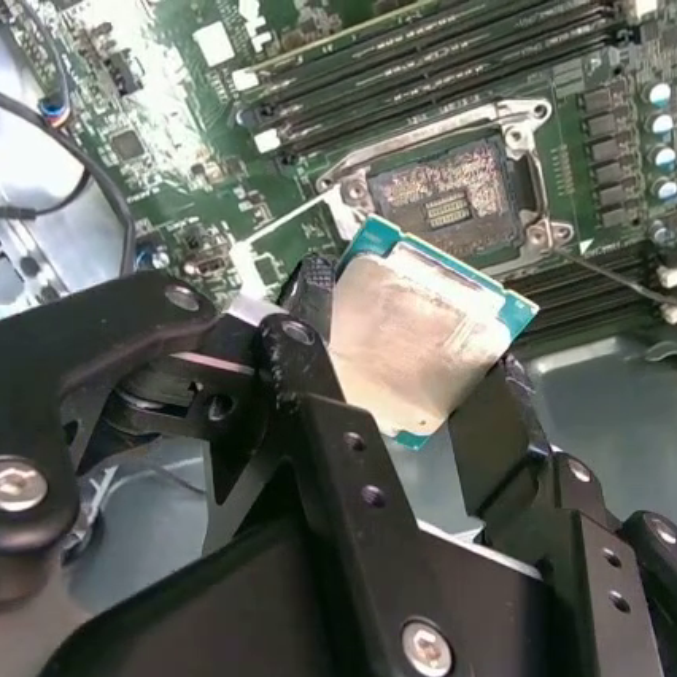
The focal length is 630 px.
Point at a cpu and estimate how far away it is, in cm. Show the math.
Position in the image: (413, 336)
Endpoints: (332, 296), (479, 379)
Span in pixels = sqrt((479 - 332)**2 + (379 - 296)**2) = 169 px
Actual span ~ 4.0 cm
Depth = focal length * actual span / span in pixels = 630 * 4.0 / 169 = 14.9 cm
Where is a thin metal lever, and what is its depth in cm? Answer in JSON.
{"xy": [636, 286], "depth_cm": 29.6}
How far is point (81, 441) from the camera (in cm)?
8.9
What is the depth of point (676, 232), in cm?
28.6
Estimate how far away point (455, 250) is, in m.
0.289
